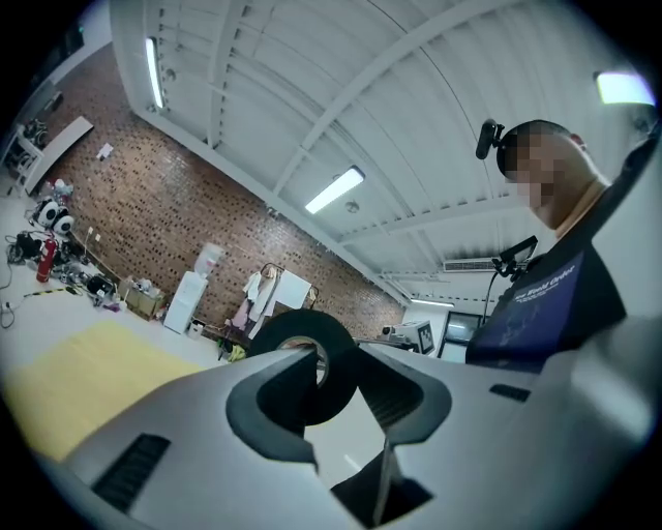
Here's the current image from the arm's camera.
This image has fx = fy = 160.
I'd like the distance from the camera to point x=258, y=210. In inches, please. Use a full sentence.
From the lens, point x=258, y=210 is about 99.7 inches away.
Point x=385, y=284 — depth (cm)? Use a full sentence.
The z-distance from the camera to point x=385, y=284 is 426.7 centimeters.
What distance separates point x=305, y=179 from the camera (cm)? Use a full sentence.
The distance from the camera to point x=305, y=179 is 232.8 centimeters.
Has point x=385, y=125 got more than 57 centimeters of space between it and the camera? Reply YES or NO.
YES
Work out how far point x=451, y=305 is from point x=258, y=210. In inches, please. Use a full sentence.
In the real scene, point x=451, y=305 and point x=258, y=210 are separated by 214.0 inches, point to point.
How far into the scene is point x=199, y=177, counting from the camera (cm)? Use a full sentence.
Measured from the camera, point x=199, y=177 is 192.0 centimeters away.
